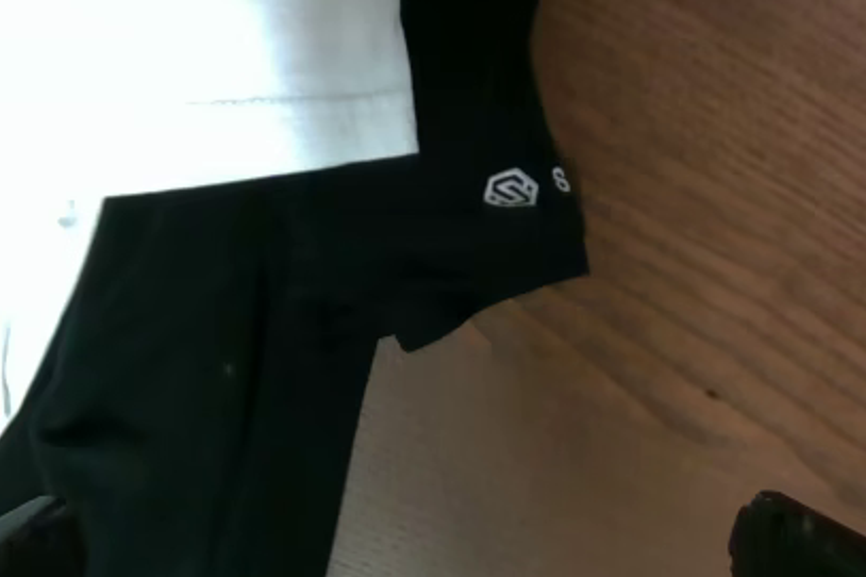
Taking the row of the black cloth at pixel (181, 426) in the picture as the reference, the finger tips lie below it.
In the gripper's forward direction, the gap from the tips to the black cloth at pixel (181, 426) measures 0.119 m.
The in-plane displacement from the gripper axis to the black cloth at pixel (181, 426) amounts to 0.078 m to the left and 0.074 m down.
